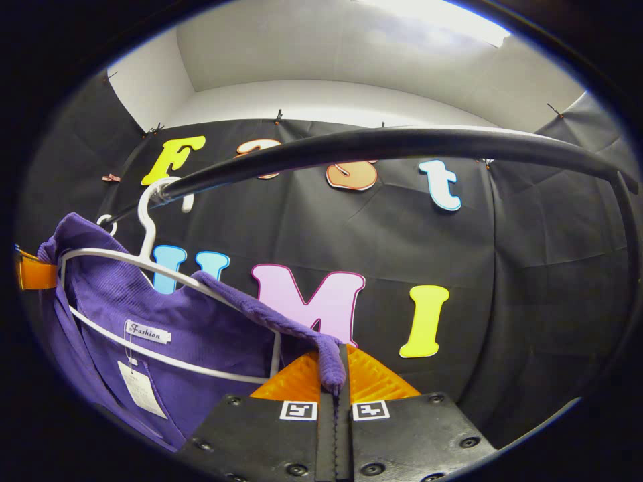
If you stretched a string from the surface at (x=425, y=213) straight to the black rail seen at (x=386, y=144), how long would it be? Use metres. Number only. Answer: 0.745
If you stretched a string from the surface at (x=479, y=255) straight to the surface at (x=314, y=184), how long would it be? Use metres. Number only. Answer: 0.717
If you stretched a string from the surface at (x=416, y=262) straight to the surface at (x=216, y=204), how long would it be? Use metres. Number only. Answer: 0.745
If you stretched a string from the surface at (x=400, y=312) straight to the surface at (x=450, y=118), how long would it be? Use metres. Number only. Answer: 1.666
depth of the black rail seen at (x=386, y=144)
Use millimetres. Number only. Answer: 77
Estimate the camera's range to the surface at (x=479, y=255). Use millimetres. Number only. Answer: 682
